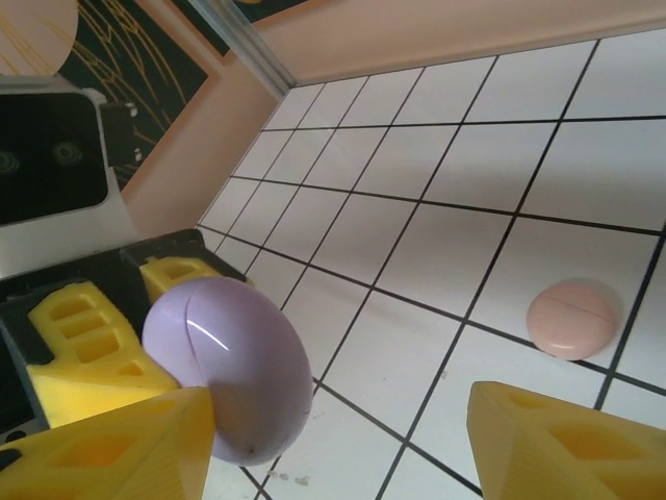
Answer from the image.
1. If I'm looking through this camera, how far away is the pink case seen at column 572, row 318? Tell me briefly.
Estimated at 25.4 centimetres.
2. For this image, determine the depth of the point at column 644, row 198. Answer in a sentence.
The point at column 644, row 198 sits about 28.4 centimetres away.
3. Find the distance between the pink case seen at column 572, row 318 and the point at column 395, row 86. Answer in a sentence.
That's roughly 39.6 centimetres.
